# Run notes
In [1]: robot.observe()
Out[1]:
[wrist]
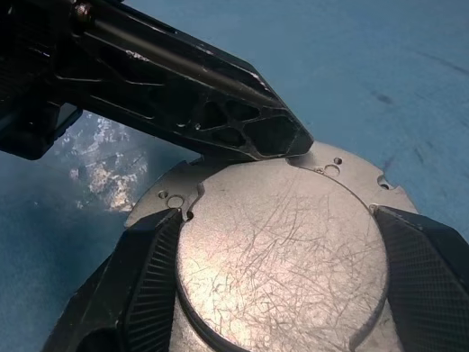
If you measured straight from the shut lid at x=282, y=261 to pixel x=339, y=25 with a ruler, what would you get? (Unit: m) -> 0.22
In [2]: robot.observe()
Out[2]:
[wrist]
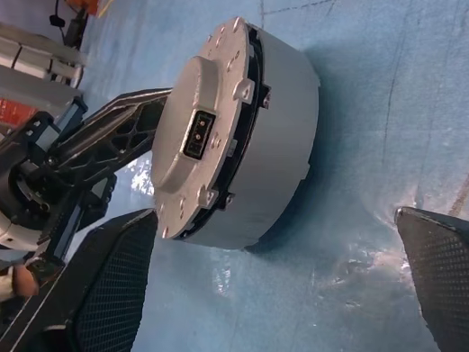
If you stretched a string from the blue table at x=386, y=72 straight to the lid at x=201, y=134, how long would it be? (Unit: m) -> 0.07
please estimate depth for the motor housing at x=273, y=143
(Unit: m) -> 0.12
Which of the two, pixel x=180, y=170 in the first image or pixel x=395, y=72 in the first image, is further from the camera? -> pixel x=395, y=72 in the first image
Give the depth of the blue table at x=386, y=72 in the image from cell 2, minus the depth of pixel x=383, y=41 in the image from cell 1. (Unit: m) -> -0.12
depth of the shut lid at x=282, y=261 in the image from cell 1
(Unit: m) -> 0.09
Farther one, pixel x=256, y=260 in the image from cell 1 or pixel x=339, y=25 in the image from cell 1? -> pixel x=339, y=25 in the image from cell 1
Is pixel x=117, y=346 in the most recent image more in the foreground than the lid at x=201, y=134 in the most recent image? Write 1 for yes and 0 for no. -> 1
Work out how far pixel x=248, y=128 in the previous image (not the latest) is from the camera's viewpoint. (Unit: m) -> 0.10
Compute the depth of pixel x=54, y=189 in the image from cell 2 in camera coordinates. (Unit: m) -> 0.18
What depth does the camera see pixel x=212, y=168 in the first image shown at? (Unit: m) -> 0.11
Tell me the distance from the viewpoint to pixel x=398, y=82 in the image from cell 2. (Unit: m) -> 0.12
